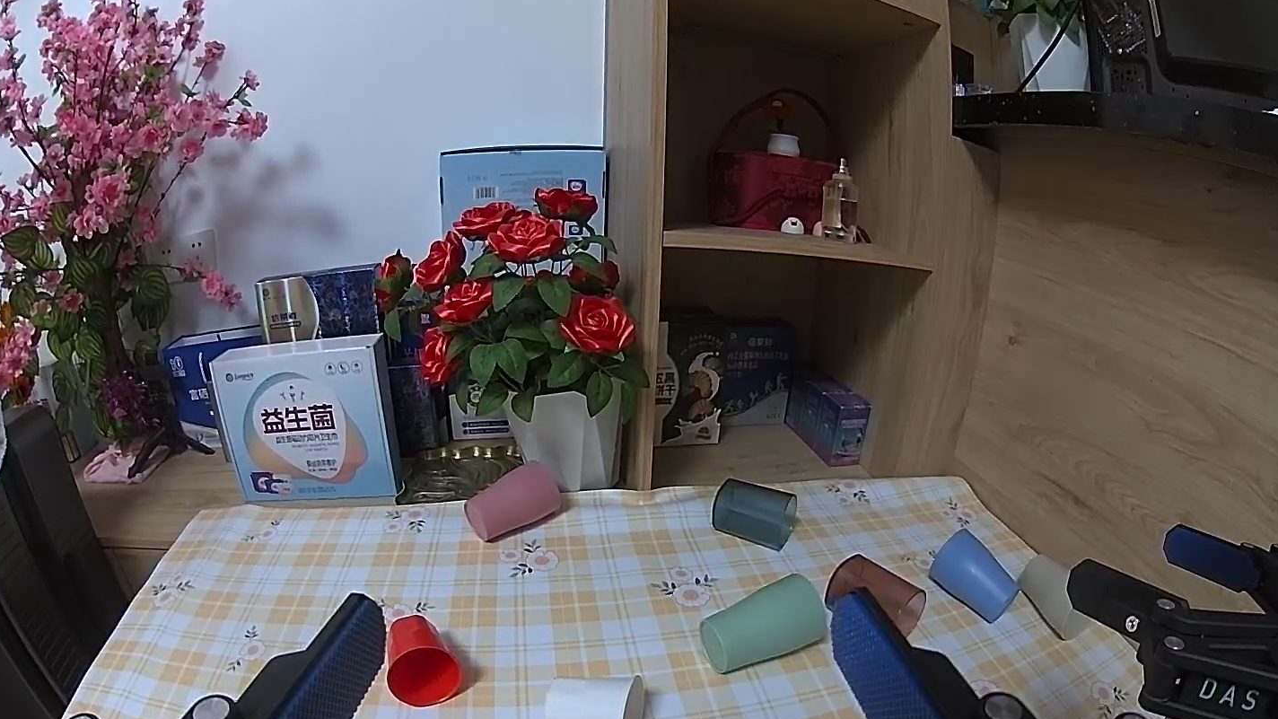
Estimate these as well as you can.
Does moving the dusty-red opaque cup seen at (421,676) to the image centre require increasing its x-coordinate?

yes

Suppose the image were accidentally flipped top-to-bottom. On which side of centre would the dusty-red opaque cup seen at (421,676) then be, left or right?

left

